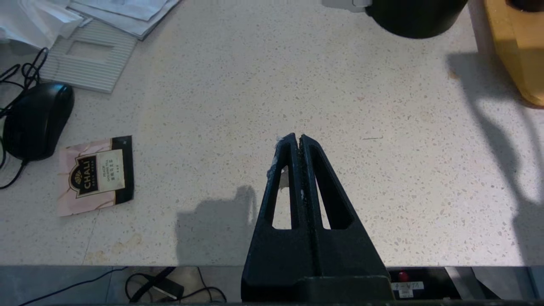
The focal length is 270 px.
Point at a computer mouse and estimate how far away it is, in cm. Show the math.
Location: (36, 118)
Endpoints: (19, 158), (52, 83)
Apparent size = √((52 − 19)² + (158 − 83)²) = 82 px
Actual size ≈ 11.1 cm
Depth = focal length × actual size ÷ apparent size = 270 × 11.1 ÷ 82 = 36.5 cm
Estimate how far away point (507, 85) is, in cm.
36.7
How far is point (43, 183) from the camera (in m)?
0.353
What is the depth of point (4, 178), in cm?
35.9
